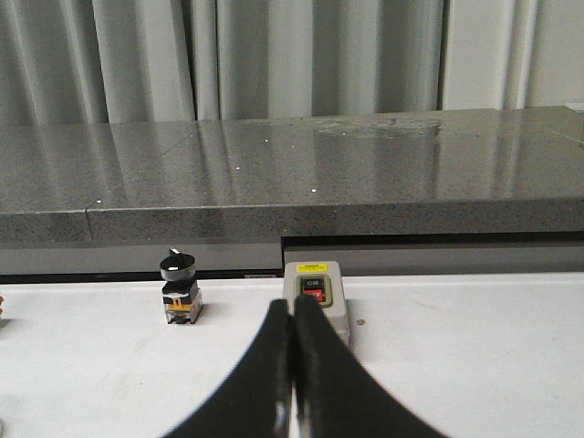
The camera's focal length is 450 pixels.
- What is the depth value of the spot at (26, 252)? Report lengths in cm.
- 55.5cm
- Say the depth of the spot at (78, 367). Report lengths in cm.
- 41.5cm
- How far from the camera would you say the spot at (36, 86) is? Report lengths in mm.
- 1090mm
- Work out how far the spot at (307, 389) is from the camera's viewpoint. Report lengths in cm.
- 7.6cm
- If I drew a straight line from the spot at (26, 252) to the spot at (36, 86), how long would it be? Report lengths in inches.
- 27.5in
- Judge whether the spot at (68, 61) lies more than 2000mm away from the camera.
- no
